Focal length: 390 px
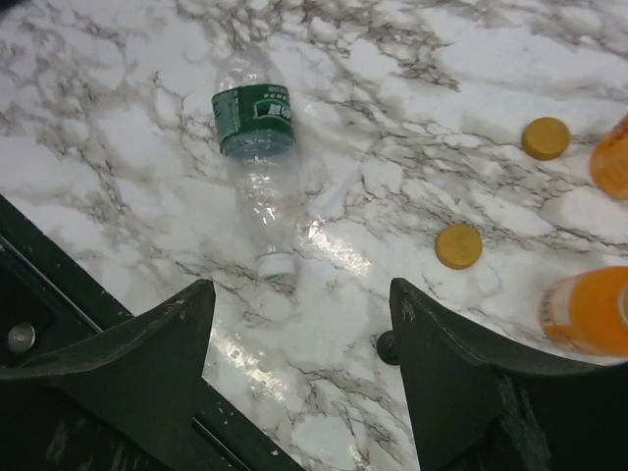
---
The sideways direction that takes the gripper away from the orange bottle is left.
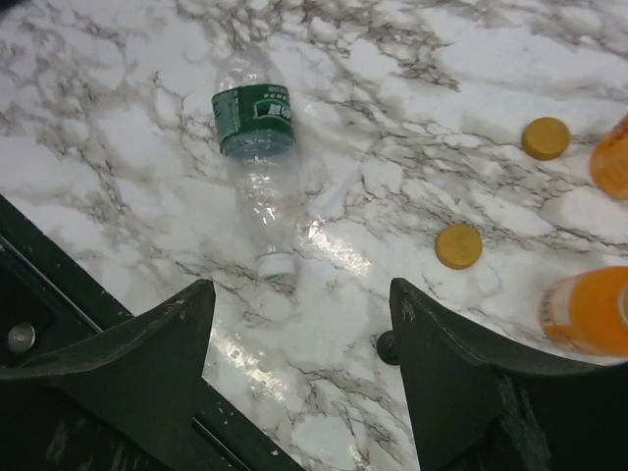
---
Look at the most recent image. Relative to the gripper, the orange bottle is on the right.
